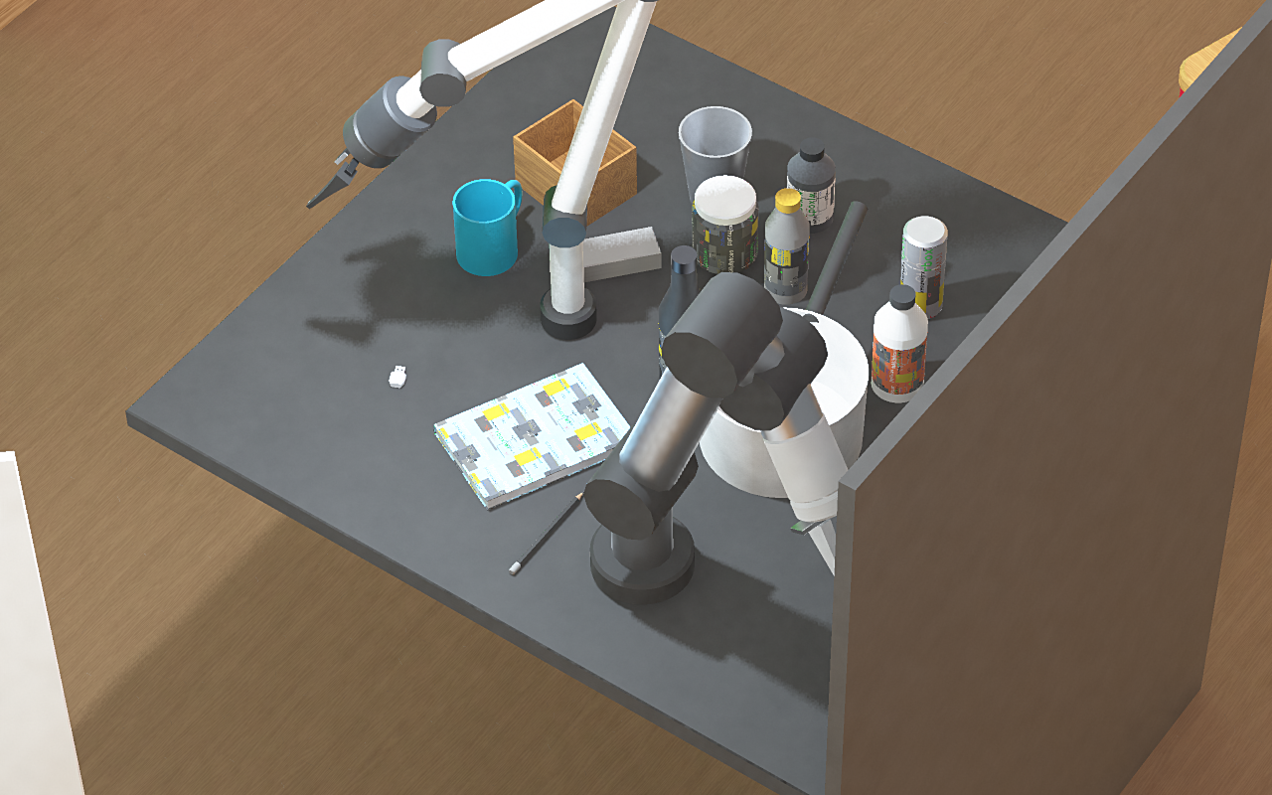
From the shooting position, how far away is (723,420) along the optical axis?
4307mm

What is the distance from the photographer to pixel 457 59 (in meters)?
4.175

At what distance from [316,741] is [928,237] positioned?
1.200 metres

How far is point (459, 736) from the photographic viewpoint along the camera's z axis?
509.2cm

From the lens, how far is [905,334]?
4.384 m

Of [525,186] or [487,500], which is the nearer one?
[487,500]

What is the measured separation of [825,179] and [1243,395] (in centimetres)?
59.1

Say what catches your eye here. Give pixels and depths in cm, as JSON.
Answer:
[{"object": "USB stick", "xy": [397, 377], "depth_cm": 449.1}, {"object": "jar", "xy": [724, 225], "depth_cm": 454.3}]

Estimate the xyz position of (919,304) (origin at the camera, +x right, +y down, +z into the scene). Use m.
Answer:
(0.343, -0.112, 4.531)

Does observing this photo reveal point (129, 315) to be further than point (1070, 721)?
Yes

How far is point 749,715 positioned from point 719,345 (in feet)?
1.633

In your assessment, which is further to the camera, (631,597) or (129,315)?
(129,315)

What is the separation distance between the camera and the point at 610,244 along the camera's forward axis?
4607 mm

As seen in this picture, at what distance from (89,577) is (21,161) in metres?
0.860

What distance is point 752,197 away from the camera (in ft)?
14.950

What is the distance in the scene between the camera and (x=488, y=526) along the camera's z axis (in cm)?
434.6

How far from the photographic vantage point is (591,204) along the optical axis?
4.649 m

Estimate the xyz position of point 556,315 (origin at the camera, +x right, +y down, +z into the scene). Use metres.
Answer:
(-0.095, -0.099, 4.521)
